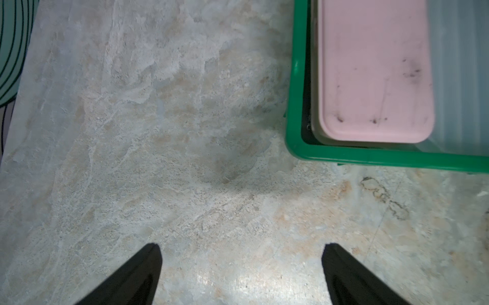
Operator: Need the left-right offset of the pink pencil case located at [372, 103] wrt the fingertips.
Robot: Close to 11.2 cm right.
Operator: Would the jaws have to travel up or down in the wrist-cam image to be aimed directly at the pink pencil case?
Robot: The answer is up.
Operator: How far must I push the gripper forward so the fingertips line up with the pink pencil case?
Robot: 8.6 cm along the approach axis.
